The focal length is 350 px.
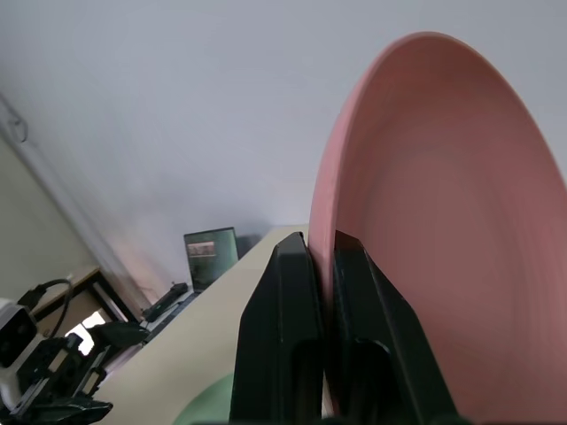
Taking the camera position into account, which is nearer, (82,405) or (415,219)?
(415,219)

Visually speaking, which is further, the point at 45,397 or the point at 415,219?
the point at 45,397

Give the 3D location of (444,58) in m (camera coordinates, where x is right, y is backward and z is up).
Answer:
(0.066, -0.138, 0.062)

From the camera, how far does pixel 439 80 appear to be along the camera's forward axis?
14.7 centimetres

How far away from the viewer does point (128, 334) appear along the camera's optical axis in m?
0.313

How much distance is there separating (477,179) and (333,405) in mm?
148

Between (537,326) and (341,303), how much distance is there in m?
0.163

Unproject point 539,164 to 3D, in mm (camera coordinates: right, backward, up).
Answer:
(132, -176, 25)

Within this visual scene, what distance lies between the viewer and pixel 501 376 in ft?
0.518

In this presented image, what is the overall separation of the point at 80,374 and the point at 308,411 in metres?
0.315

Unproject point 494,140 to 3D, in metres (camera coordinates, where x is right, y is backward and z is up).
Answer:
(0.107, -0.173, 0.036)

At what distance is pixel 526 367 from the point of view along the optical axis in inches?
6.42

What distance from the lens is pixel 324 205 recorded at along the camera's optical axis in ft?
0.264

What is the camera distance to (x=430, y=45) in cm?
12.5

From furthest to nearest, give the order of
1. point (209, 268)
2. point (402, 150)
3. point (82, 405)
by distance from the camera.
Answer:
point (209, 268) → point (82, 405) → point (402, 150)

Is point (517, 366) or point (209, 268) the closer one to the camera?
point (517, 366)

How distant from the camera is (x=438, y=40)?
0.126 m

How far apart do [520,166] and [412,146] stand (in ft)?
0.227

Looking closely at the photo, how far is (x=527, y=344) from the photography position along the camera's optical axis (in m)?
0.170

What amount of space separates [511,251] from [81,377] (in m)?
0.341

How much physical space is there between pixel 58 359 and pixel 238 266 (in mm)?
574

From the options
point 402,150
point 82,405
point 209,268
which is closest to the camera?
point 402,150

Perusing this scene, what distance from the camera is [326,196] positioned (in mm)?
81
